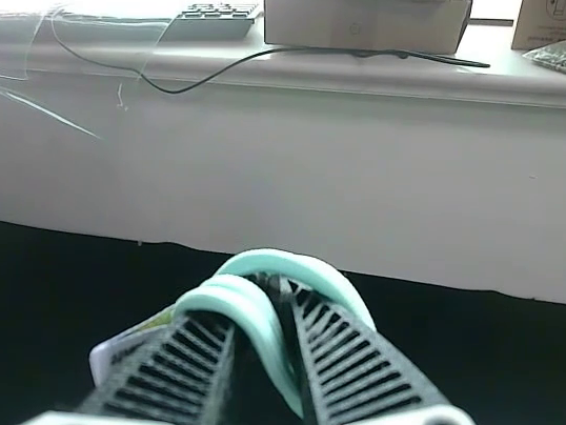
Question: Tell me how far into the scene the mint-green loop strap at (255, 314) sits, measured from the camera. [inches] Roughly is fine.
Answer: 4 inches

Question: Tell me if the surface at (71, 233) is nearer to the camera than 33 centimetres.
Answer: no

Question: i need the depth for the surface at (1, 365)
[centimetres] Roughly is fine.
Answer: 51 centimetres

